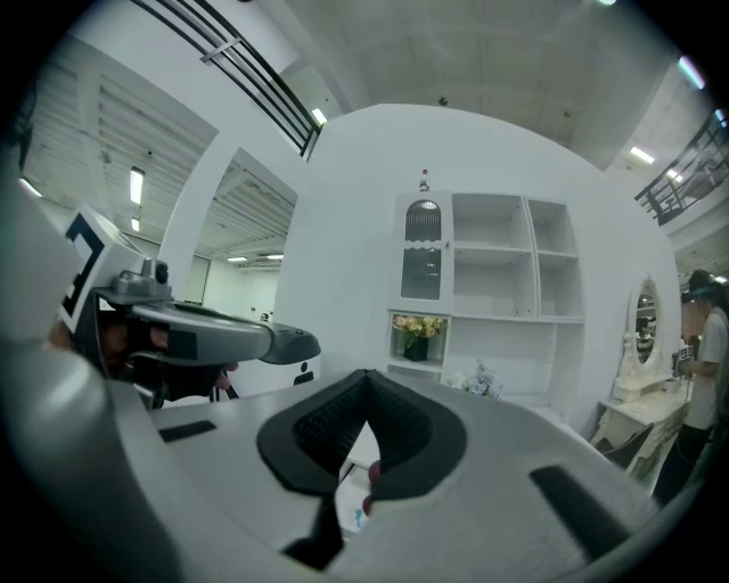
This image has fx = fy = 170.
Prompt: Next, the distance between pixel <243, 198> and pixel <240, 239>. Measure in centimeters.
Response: It comes to 231.7cm.

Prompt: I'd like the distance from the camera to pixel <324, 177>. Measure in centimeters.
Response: It's about 156.7cm away.

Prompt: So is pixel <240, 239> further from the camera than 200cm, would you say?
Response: Yes

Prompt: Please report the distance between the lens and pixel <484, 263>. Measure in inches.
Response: It's roughly 34.2in from the lens.

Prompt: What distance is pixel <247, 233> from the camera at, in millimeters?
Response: It's roughly 3432mm from the lens.

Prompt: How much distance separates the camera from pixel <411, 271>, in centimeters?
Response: 81.2cm or so.

